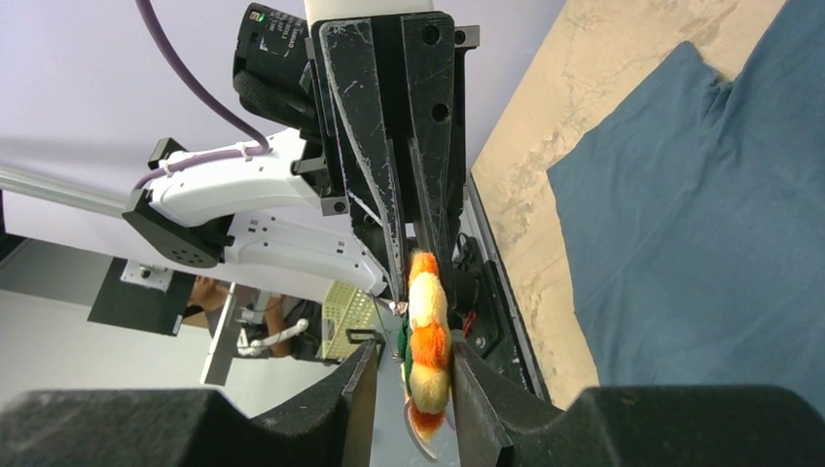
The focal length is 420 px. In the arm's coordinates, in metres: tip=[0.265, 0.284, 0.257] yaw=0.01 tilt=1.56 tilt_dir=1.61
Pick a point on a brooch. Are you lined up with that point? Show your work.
Brooch: pixel (428, 341)
Spot straight below the gripper: right of the picture
Gap right in the picture ≈ 0.015 m, ignoring height (the point only appears left of the landing spot because of the viewpoint)
Gap up in the picture ≈ -0.007 m
Picture right, in the arm's axes = (cos(yaw), sin(yaw)) = (cos(0.01), sin(0.01)) = (1.000, 0.010)
Picture up, in the arm's axes = (-sin(yaw), cos(yaw)) = (-0.010, 1.000)
Move = gap right × picture right + gap up × picture up = 0.015 × (1.000, 0.010) + (-0.007) × (-0.010, 1.000) = (0.015, -0.007) m
Target = tip + move = (0.265, 0.284) + (0.015, -0.007) = (0.280, 0.277) m
Distance to move = √(0.015² + (-0.007)²) = 0.017 m
Lined up (within 0.02 m)? 0.017 < 0.02, so yes
